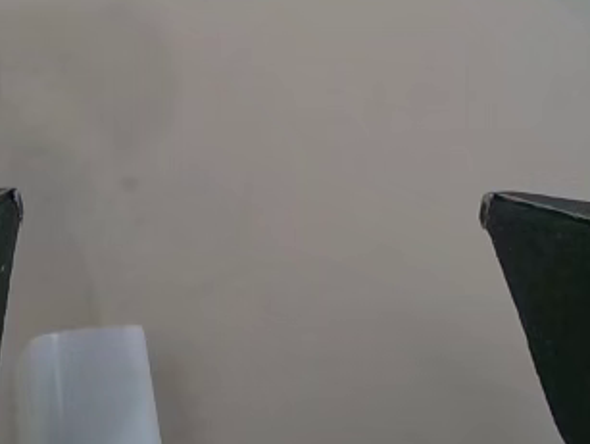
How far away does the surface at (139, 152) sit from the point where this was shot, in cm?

approx. 18.1 cm

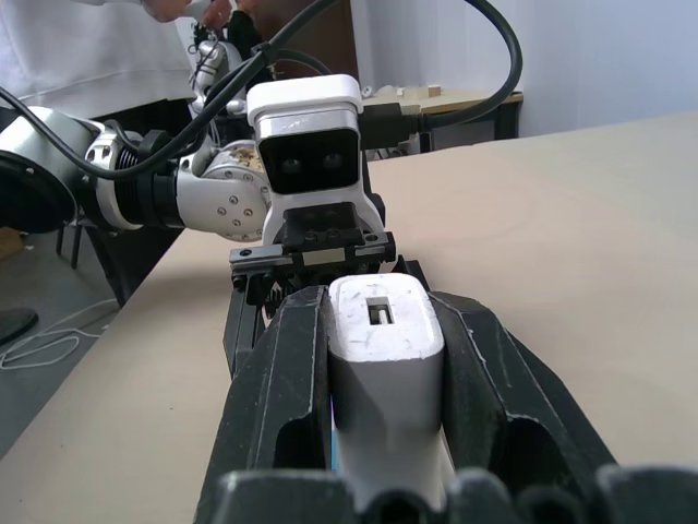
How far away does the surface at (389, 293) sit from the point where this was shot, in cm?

approx. 9.1 cm

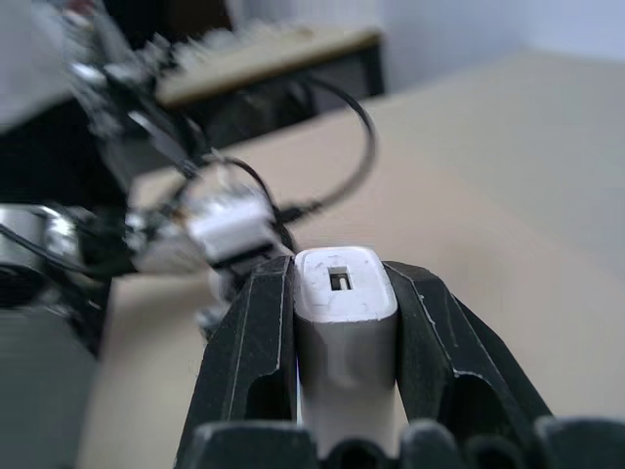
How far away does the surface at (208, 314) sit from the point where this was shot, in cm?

approx. 25.9 cm

